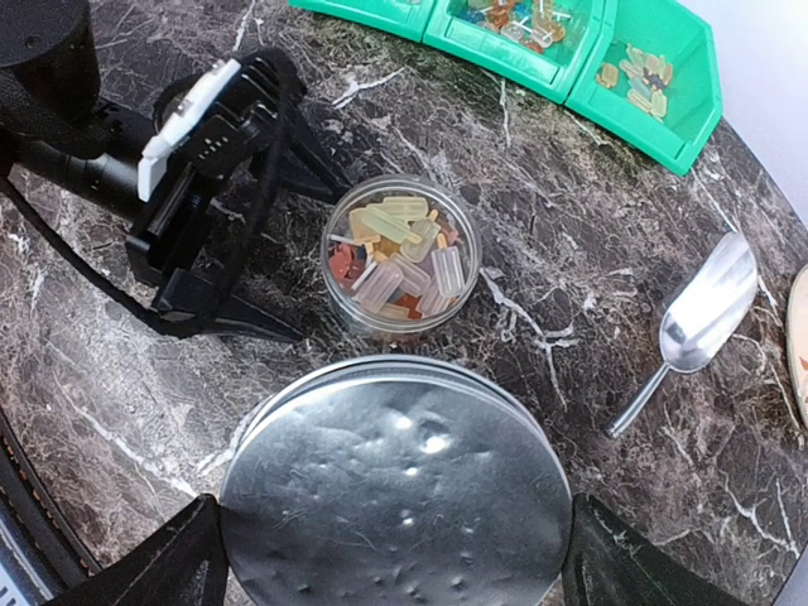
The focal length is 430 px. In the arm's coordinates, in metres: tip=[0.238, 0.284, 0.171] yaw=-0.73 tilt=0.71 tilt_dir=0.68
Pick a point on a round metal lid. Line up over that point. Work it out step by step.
Round metal lid: at (398, 486)
Where the gripper would land: (393, 523)
Error right in the image ~ -0.001 m
Error up in the image ~ 0.011 m
Image right, in the arm's axes = (cos(yaw), sin(yaw)) = (cos(-0.73), sin(-0.73)) = (0.745, -0.667)
Image up, in the arm's axes = (-sin(yaw), cos(yaw)) = (0.667, 0.745)
Move = error right * image right + error up * image up = -0.001 * (0.745, -0.667) + 0.011 * (0.667, 0.745) = (0.007, 0.009) m
New position = tip + move = (0.238, 0.284) + (0.007, 0.009) = (0.245, 0.293) m
Distance to move = sqrt(0.007**2 + 0.009**2) = 0.011 m
Already lined up (within 0.02 m)? 0.011 < 0.02, so yes
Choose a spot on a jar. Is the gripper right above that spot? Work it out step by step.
Jar: at (402, 259)
Where the gripper would land: (393, 523)
Error right in the image ~ 0.019 m
Error up in the image ~ 0.107 m
Image right, in the arm's axes = (cos(yaw), sin(yaw)) = (cos(-0.73), sin(-0.73)) = (0.745, -0.667)
Image up, in the arm's axes = (-sin(yaw), cos(yaw)) = (0.667, 0.745)
Move = error right * image right + error up * image up = 0.019 * (0.745, -0.667) + 0.107 * (0.667, 0.745) = (0.086, 0.067) m
New position = tip + move = (0.238, 0.284) + (0.086, 0.067) = (0.324, 0.351) m
Distance to move = sqrt(0.086**2 + 0.067**2) = 0.109 m
Lined up (within 0.02 m)? 0.109 >= 0.02, so no
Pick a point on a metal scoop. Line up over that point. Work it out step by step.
Metal scoop: at (700, 314)
Where the gripper would land: (393, 523)
Error right in the image ~ 0.227 m
Error up in the image ~ 0.079 m
Image right, in the arm's axes = (cos(yaw), sin(yaw)) = (cos(-0.73), sin(-0.73)) = (0.745, -0.667)
Image up, in the arm's axes = (-sin(yaw), cos(yaw)) = (0.667, 0.745)
Move = error right * image right + error up * image up = 0.227 * (0.745, -0.667) + 0.079 * (0.667, 0.745) = (0.222, -0.093) m
New position = tip + move = (0.238, 0.284) + (0.222, -0.093) = (0.460, 0.191) m
Distance to move = sqrt(0.222**2 + (-0.093)**2) = 0.241 m
Already lined up (within 0.02 m)? 0.241 >= 0.02, so no
